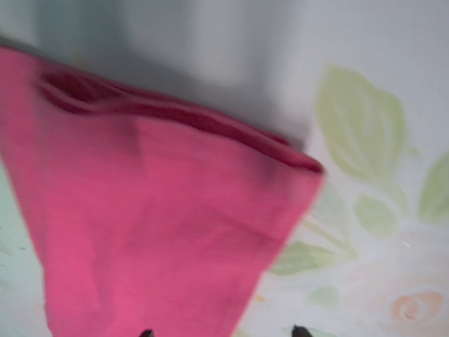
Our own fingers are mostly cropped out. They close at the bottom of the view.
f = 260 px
To point the jaws dead-on at the cloth at (149, 211), how much should they move horizontally and vertically in the gripper frame?
1. left 0.043 metres and up 0.001 metres
2. right 0.043 metres and up 0.001 metres

1

gripper pushed 0.2 metres where it points... still short of the cloth at (149, 211)?
1. No
2. Yes

1

